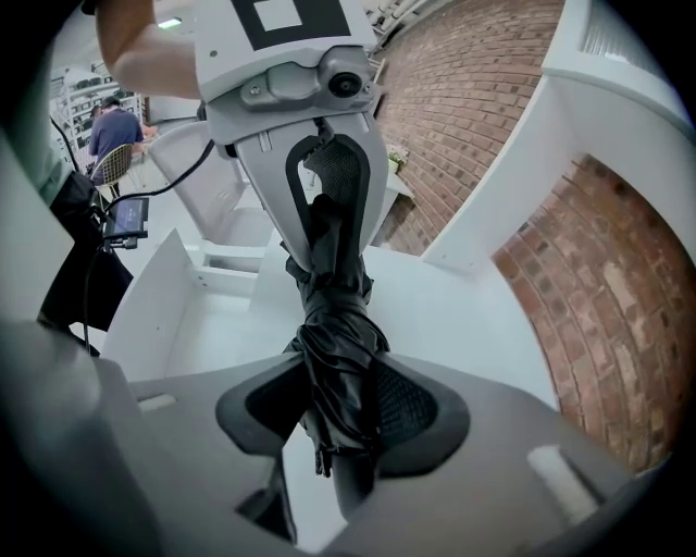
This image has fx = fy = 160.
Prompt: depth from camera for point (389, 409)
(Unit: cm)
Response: 7.4 centimetres

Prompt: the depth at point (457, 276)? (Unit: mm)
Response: 419 millimetres

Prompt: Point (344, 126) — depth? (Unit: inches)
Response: 3.8 inches

